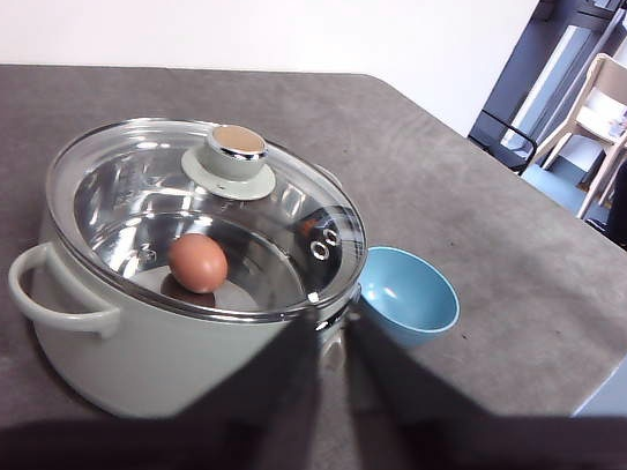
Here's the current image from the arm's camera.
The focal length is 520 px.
How far sideways must you move the gripper to be aligned with the brown egg at (198,262)?

left 10.9 cm

Along the approach direction, how far is the brown egg at (198,262) past the fingertips?

27.0 cm

